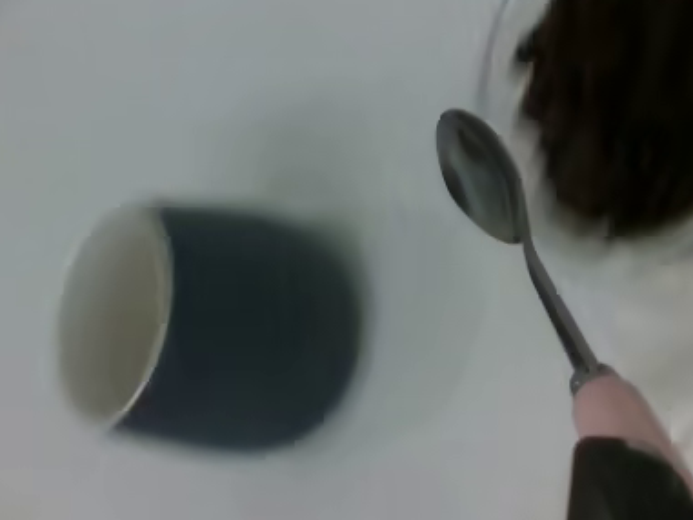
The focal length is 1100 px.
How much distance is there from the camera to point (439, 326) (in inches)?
15.25

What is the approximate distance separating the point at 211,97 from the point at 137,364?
171 mm

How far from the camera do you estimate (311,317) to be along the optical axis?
1.298 ft

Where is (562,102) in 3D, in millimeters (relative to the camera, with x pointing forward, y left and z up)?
(275, -52, 39)

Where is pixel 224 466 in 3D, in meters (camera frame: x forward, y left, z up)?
(0.467, 0.051, -0.087)

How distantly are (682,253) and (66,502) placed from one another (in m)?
0.357

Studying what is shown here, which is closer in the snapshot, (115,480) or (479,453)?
(479,453)

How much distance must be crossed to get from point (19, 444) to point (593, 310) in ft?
1.237

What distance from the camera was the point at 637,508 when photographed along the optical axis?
109 mm

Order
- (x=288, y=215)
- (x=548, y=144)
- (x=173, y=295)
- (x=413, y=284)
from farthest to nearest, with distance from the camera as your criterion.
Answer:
(x=288, y=215)
(x=413, y=284)
(x=173, y=295)
(x=548, y=144)

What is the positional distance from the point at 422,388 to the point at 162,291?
0.098 m

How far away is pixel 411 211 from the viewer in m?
0.404

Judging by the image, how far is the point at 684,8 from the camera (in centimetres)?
25.4

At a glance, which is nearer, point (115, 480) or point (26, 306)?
point (115, 480)

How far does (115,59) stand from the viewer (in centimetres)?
58.5

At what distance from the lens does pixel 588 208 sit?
0.897ft

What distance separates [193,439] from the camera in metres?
0.390

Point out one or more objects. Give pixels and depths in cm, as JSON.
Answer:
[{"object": "beans", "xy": [657, 60], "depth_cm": 26.0}, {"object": "spoon", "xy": [482, 175], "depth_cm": 20.4}, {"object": "mug", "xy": [210, 328], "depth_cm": 36.5}]
